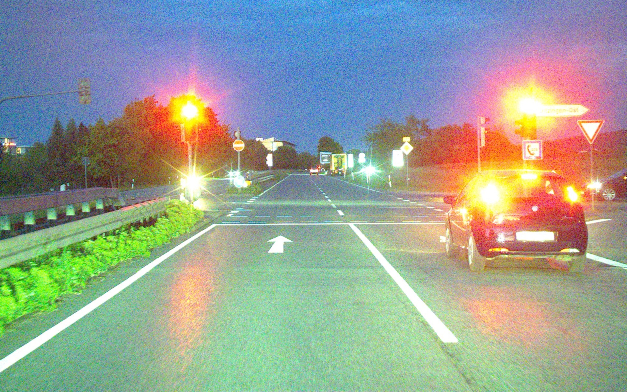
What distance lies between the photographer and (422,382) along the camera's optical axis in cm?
787

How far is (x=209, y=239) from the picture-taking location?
22725mm

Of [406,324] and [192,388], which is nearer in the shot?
[192,388]

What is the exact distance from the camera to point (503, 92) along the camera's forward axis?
34926mm

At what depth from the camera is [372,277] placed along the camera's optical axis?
15367 mm

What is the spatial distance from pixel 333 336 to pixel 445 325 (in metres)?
1.28

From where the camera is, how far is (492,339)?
988 cm

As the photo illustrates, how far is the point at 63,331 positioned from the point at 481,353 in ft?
12.7

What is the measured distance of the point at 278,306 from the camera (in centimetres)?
1226

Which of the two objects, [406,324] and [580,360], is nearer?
[580,360]

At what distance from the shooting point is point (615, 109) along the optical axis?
114ft

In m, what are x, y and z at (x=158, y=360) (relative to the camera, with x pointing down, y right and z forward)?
(1.32, -1.21, 8.84)

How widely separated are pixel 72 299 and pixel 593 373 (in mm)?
6615

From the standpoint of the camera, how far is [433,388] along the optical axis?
767 centimetres

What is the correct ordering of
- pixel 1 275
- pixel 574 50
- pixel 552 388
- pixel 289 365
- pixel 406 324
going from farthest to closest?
pixel 574 50
pixel 1 275
pixel 406 324
pixel 289 365
pixel 552 388

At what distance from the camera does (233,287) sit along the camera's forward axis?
45.9 ft

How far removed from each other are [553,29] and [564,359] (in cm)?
2690

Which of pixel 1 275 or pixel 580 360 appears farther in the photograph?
pixel 1 275

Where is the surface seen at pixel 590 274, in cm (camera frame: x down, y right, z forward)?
(114, 389, 1560)

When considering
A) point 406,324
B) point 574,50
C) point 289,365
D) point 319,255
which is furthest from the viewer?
point 574,50

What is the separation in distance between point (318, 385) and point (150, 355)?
1789mm

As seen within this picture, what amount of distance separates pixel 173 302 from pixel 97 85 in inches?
1945

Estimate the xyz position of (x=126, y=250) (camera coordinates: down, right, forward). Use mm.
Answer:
(870, -2773, 16784)
